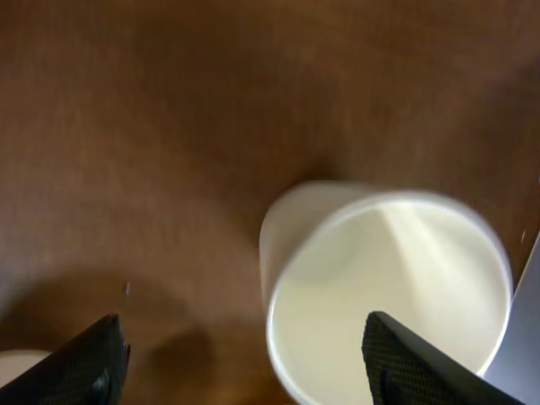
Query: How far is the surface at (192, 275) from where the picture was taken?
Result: Depth: 186 mm.
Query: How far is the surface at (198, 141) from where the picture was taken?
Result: Depth: 173 mm.
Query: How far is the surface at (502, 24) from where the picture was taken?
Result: Depth: 188 mm.
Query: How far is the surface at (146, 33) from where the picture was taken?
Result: Depth: 160 mm.
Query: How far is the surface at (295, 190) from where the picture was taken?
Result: Depth: 182 mm.
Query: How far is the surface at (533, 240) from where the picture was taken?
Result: Depth: 217 mm.
